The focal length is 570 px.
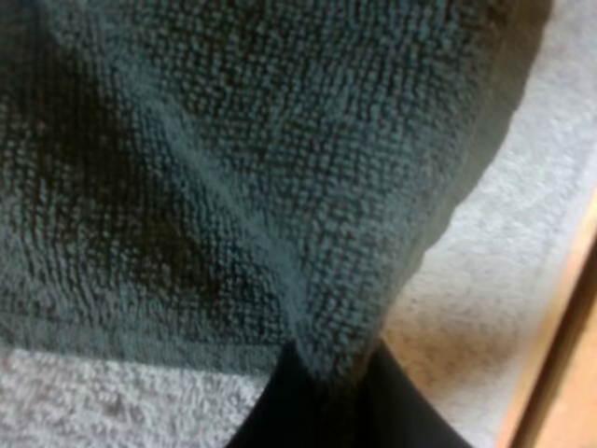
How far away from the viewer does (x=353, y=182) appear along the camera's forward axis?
0.106 m

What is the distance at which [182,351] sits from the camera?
0.127 metres

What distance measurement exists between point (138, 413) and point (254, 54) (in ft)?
0.277

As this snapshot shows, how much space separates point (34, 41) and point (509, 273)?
11.4 centimetres

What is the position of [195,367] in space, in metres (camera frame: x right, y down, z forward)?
(-0.026, 0.030, 0.129)

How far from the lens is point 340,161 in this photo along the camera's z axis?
4.17 inches

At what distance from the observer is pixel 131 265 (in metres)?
0.120

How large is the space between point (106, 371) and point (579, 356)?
0.411 ft

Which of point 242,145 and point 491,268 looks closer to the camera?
point 242,145

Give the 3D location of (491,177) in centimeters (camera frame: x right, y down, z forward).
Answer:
(4.1, -1.3, 12.8)

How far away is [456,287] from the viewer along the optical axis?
13.6 cm

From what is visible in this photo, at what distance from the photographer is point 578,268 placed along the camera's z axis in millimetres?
152

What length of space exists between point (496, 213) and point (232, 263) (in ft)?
0.200

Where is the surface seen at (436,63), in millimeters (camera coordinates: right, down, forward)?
(23, -31, 104)

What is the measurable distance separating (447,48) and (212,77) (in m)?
0.044

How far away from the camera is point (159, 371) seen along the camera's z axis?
129 mm

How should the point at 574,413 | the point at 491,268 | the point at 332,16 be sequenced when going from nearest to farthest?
the point at 332,16
the point at 491,268
the point at 574,413

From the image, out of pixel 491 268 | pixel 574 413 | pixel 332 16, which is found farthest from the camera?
pixel 574 413

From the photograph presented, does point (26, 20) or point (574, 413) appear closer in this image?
point (26, 20)

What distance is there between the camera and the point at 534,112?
125 millimetres

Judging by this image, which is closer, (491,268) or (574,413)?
(491,268)

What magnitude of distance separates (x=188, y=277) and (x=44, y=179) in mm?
35

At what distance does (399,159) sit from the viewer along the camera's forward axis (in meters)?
0.107
